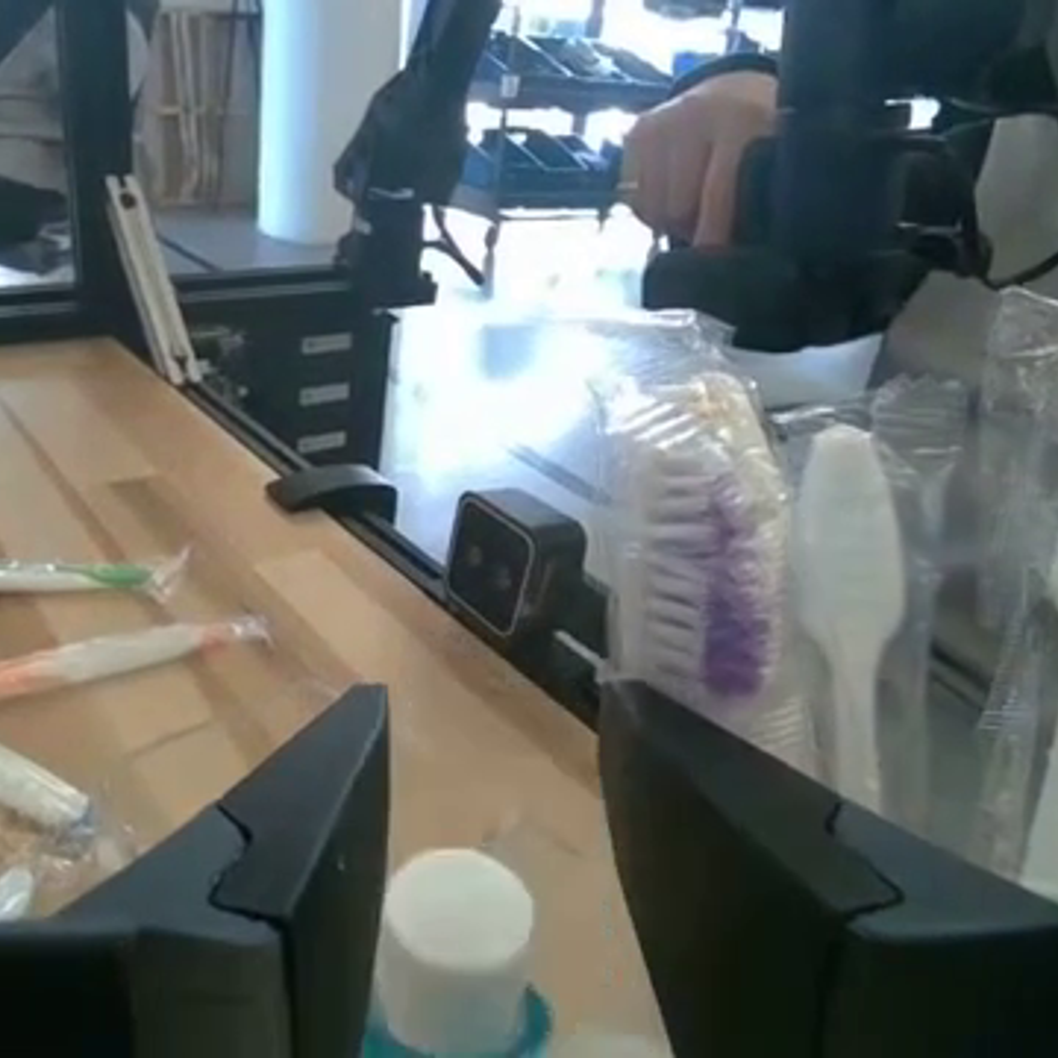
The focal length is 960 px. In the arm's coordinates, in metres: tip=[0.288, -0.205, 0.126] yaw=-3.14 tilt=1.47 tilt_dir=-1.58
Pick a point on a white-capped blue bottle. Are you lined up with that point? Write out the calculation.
White-capped blue bottle: pixel (456, 947)
Spot straight below the gripper: (458, 1015)
Error right in the picture ≈ -0.001 m
Error up in the picture ≈ 0.007 m
Picture right, in the arm's axes = (cos(yaw), sin(yaw)) = (cos(-3.14), sin(-3.14)) = (-1.000, -0.002)
Picture up, in the arm's axes = (-sin(yaw), cos(yaw)) = (0.002, -1.000)
Move = error right · picture right + error up · picture up = -0.001 · (-1.000, -0.002) + 0.007 · (0.002, -1.000) = (0.001, -0.007) m
Goal = tip + move = (0.288, -0.205) + (0.001, -0.007) = (0.289, -0.212) m
Distance to move = √(0.001² + (-0.007)²) = 0.007 m
Lined up (within 0.02 m)? 0.007 < 0.02, so yes
